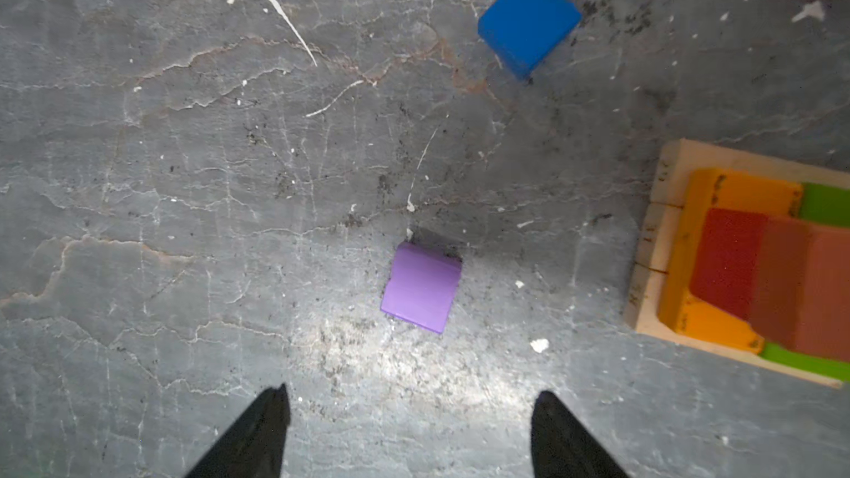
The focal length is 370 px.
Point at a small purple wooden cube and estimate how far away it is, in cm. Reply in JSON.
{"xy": [426, 275], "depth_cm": 16.3}
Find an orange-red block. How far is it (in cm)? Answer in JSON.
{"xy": [833, 291], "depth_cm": 8.8}
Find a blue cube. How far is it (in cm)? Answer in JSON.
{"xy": [529, 19], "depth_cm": 15.2}
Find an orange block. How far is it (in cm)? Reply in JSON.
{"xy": [718, 187], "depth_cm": 13.2}
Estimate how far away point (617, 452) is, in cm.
16.7
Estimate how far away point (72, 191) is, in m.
0.210
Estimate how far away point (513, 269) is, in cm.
17.2
